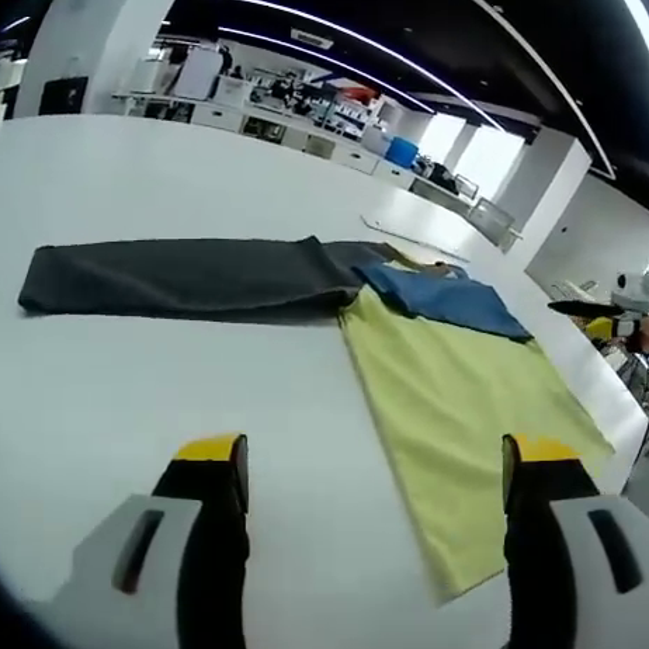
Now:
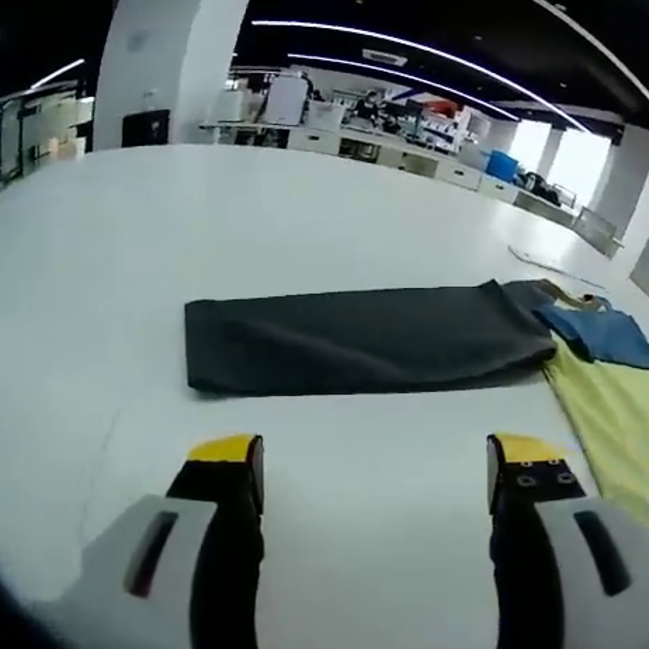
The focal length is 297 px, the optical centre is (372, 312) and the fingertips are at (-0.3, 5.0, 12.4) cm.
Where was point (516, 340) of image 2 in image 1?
[314, 285]
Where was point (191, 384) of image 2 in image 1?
[20, 302]
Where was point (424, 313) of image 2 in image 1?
[225, 259]
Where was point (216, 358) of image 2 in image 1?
[44, 285]
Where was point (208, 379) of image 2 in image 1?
[33, 299]
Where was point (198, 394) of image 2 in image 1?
[25, 310]
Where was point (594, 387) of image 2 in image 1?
[403, 339]
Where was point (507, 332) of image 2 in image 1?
[309, 279]
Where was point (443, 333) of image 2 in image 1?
[235, 275]
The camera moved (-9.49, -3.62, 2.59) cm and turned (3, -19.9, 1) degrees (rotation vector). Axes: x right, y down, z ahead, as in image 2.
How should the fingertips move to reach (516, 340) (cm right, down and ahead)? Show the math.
Same point in image 1: (314, 285)
Lens distortion: too large to triangulate
Depth ~ 25.5 cm
Right of the camera ~ 13.5 cm
Down from the camera ~ 2.6 cm
From the fingertips = (right, down, depth) - fingertips = (13.5, 2.6, 25.5) - (-0.3, 5.0, 12.4) = (13.8, -2.4, 13.1) cm
Between the fingers? no
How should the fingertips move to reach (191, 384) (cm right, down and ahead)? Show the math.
Same point in image 1: (20, 302)
Lens distortion: too large to triangulate
Depth ~ 13.9 cm
Right of the camera ~ -10.0 cm
Down from the camera ~ 4.0 cm
From the fingertips = (right, down, depth) - fingertips = (-10.0, 4.0, 13.9) - (-0.3, 5.0, 12.4) = (-9.7, -1.0, 1.5) cm
Between the fingers? no
